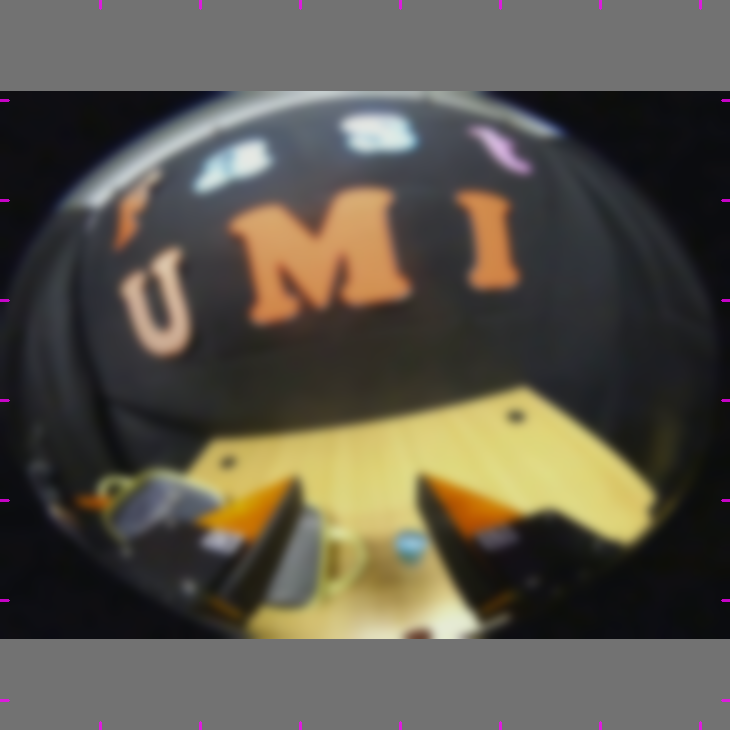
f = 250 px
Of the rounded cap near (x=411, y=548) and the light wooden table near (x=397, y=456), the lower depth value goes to the rounded cap.
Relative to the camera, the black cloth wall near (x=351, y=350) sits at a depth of 589 millimetres.
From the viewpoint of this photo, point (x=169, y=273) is 416 millimetres away.
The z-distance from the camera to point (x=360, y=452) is 593 millimetres.
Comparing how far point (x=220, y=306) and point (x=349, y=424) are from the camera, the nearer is point (x=220, y=306).
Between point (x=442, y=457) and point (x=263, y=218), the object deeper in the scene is point (x=442, y=457).
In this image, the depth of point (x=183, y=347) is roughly 516 millimetres.
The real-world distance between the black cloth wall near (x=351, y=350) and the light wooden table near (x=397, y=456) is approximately 316 millimetres.
